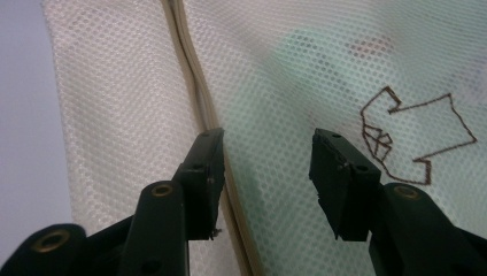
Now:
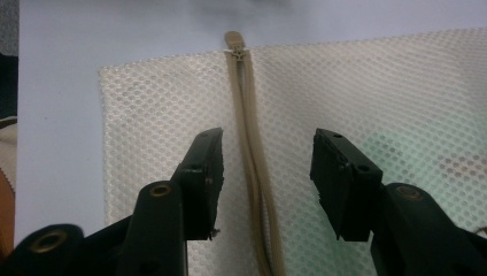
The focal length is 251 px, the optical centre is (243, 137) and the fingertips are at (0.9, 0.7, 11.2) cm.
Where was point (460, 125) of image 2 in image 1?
[366, 18]
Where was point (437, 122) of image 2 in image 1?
[347, 18]
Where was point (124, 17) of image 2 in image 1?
out of view
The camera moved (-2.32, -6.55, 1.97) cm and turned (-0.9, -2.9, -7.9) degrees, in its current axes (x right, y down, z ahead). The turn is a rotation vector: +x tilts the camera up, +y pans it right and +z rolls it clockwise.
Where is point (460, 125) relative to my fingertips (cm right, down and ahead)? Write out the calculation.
In image 1: (366, 18)
Lens distortion: small
Without the rotation = (366, 18) rotated by (0.9, 2.9, 7.9) degrees = (399, 29)
Disparity in y = 29 - 125 = -96 px
Pixels from centre = 29 - 137 = -108 px
Depth = (focal length × move down - pixels from centre × move ahead) / disparity = (251 × (-6.55) - (-108) × 1.97) / (-96) = (-1644.05 - (-212.76)) / (-96) = -1431.29 / (-96) = 14.9 cm
Right of the camera = (x - centre x) × depth / focal length = (460 - 243) × 14.9 / 251 = 12.9 cm
Down from the camera = (y - centre y) × depth / focal length = (125 - 137) × 14.9 / 251 = -0.7 cm
Offset = (right, down, depth) - fingertips = (12.9, -0.7, 14.9) - (0.9, 0.7, 11.2) = (12.0, -1.4, 3.7) cm
If I closed now, would that point be between the fingertips? no
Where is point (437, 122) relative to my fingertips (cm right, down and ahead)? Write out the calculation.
In image 1: (347, 18)
Lens distortion: small
Without the rotation = (347, 18) rotated by (0.9, 2.9, 7.9) degrees = (379, 27)
Disparity in y = 27 - 122 = -95 px
Pixels from centre = 27 - 137 = -110 px
Depth = (focal length × move down - pixels from centre × move ahead) / disparity = (251 × (-6.55) - (-110) × 1.97) / (-95) = (-1644.05 - (-216.7)) / (-95) = -1427.35 / (-95) = 15.0 cm
Right of the camera ≈ 11.8 cm
Down from the camera ≈ -0.9 cm
Offset = (right, down, depth) - fingertips = (11.8, -0.9, 15.0) - (0.9, 0.7, 11.2) = (10.9, -1.6, 3.8) cm
If I closed now, would that point be between the fingertips? no
